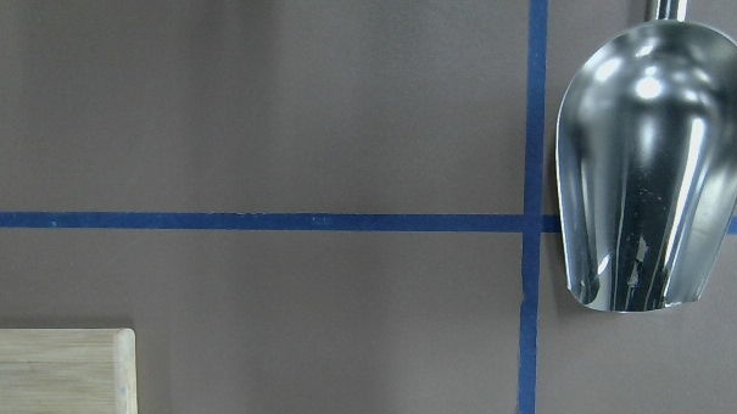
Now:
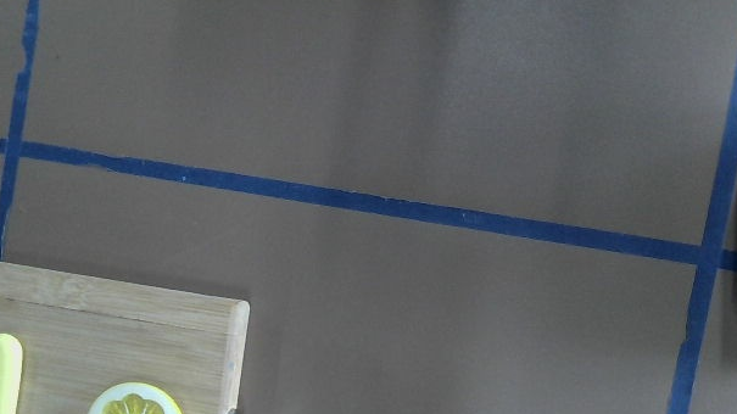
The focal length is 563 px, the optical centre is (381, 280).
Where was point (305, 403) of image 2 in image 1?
[200, 413]
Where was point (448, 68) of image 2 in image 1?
[278, 88]
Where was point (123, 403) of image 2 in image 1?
out of view
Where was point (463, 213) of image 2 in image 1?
[313, 217]
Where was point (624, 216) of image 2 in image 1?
[453, 198]
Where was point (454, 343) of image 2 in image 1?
[325, 336]
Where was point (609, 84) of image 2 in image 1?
[422, 82]
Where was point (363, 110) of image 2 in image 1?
[208, 136]
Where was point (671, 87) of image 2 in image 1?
[475, 77]
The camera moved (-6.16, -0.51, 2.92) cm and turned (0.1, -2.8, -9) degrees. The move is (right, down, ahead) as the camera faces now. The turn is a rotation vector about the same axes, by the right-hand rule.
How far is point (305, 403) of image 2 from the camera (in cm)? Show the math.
Same point in image 1: (200, 413)
Lens distortion: small
Without the rotation = (200, 413) rotated by (-0.1, 2.8, 9) degrees = (211, 385)
Parallax in x = 211 - 305 = -94 px
Pixels from centre = 211 - 381 = -170 px
Depth = (focal length × move right - pixels from centre × move ahead) / parallax = (563 × (-6.16) - (-170) × 2.92) / (-94) = (-3468.08 - (-496.4)) / (-94) = -2971.68 / (-94) = 31.6 cm
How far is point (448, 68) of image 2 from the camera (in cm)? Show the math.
Same point in image 1: (278, 88)
Lens distortion: small
Without the rotation = (278, 88) rotated by (-0.1, 2.8, 9) degrees = (337, 79)
Parallax in x = 337 - 448 = -111 px
Pixels from centre = 337 - 381 = -44 px
Depth = (focal length × move right - pixels from centre × move ahead) / parallax = (563 × (-6.16) - (-44) × 2.92) / (-111) = (-3468.08 - (-128.48)) / (-111) = -3339.6 / (-111) = 30.1 cm
